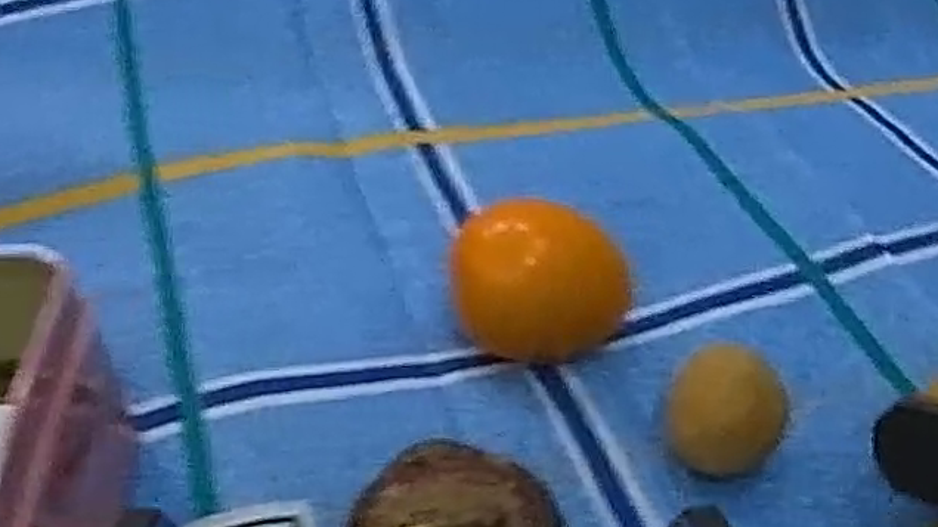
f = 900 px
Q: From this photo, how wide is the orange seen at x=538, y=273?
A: 4.0 cm.
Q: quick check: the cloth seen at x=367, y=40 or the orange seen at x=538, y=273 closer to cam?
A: The orange.
